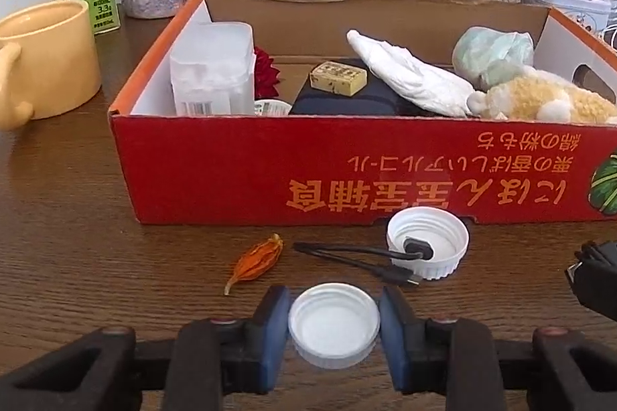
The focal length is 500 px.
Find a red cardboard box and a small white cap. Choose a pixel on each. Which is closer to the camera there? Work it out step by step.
Red cardboard box: pixel (228, 167), depth ≈ 24.3 cm
Small white cap: pixel (332, 318), depth ≈ 13.0 cm
Comparison: 13.0 < 24.3
Closer: small white cap
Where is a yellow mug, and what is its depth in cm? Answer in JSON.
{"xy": [42, 71], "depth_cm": 34.2}
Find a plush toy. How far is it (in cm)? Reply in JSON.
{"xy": [537, 95], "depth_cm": 26.6}
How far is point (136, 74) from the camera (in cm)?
26.0
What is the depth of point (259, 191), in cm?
25.3
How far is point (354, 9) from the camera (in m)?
0.421
